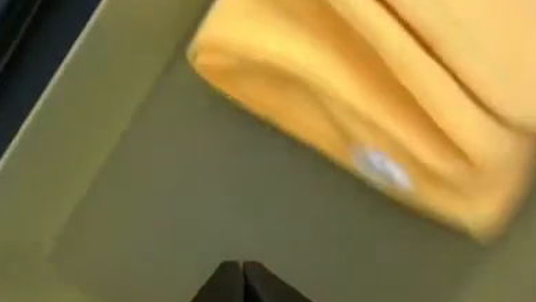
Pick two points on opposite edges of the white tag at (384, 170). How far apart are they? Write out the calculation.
Physical size ≈ 2.6 cm
Opposite edges: (355, 151), (411, 188)
Size in pixels = √((411 - 355)² + (188 - 151)²) = 67 px
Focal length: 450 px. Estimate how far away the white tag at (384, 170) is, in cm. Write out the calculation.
Distance from the camera = focal length · physical size / size in pixels = 450 · 2.6 / 67 = 17.5 cm
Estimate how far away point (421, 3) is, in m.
0.153
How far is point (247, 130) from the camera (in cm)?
20.9
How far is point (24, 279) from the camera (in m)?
0.211
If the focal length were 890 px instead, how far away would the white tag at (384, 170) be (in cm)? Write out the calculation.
Distance from the camera = focal length · physical size / size in pixels = 890 · 2.6 / 67 = 34.5 cm
